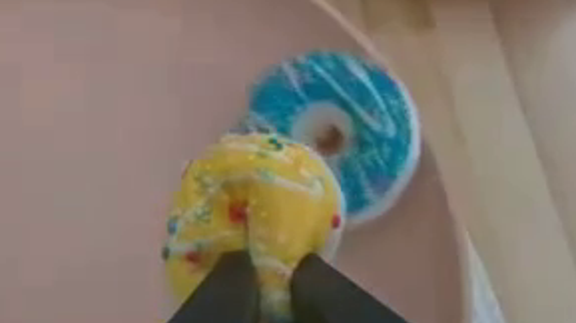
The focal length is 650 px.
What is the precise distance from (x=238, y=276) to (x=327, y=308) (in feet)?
0.052

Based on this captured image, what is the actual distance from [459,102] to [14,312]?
153mm

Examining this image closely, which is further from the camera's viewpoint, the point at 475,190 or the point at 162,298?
the point at 475,190

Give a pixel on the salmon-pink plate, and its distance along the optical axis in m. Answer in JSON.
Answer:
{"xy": [72, 46], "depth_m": 0.188}

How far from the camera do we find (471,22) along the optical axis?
23.8cm

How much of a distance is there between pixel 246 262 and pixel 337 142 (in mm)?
75

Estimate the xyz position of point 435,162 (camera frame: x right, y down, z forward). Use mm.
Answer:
(38, 0, 174)

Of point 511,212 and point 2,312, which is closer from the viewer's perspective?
point 2,312

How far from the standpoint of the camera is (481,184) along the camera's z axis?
0.212m

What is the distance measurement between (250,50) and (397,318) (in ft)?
0.417

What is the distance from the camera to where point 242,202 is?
0.350 ft

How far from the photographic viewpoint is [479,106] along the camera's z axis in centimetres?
22.4

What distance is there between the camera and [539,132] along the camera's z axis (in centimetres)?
22.5

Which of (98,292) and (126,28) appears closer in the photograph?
(98,292)

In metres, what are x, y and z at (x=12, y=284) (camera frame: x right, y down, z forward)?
(-0.071, 0.032, 0.160)

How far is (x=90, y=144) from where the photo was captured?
7.09 inches

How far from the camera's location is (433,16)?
236 millimetres

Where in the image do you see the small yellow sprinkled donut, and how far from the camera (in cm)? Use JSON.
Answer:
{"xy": [256, 216], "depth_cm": 10.6}

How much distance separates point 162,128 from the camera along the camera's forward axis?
186 mm
